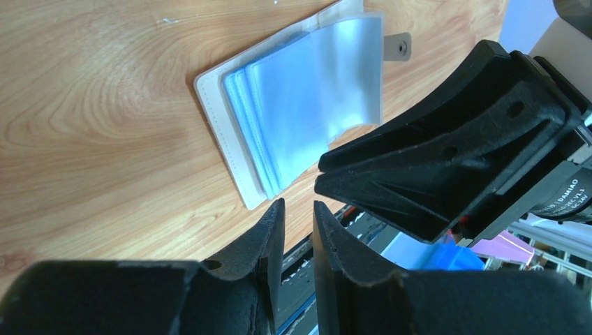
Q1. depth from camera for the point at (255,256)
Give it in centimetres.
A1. 8.0 cm

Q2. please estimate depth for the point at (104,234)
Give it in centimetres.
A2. 15.0 cm

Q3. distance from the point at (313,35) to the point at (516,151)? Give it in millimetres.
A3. 141 mm

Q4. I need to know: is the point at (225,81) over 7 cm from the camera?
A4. yes

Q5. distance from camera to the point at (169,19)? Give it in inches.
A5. 5.5 in

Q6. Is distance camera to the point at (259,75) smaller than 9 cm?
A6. no

